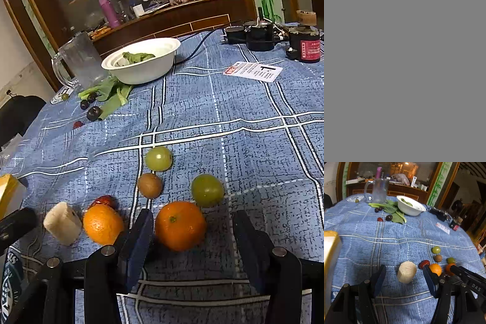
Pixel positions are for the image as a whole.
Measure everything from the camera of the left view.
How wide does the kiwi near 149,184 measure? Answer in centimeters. 2.4 cm.
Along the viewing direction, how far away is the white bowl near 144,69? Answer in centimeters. 28.4 cm.
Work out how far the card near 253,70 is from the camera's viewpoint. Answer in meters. 0.262 m.
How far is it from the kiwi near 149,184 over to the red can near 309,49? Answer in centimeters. 31.1 cm.
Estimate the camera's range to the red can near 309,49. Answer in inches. 9.0 in.
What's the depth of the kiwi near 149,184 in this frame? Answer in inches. 6.3 in.
